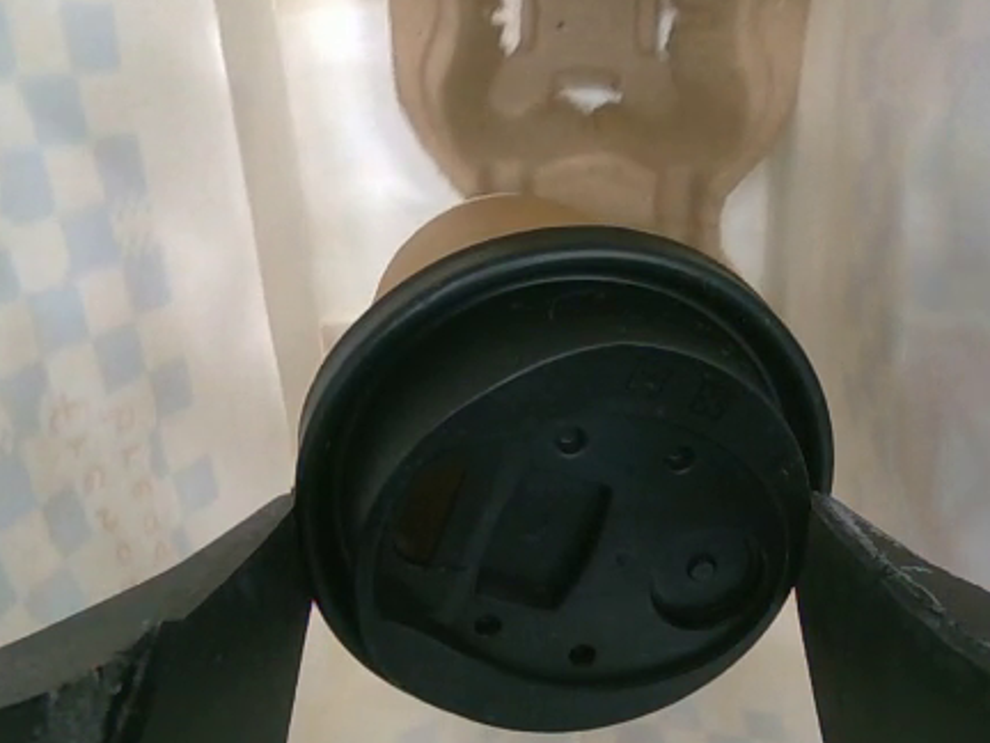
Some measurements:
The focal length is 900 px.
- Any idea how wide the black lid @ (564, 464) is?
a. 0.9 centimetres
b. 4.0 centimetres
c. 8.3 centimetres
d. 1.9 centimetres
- c
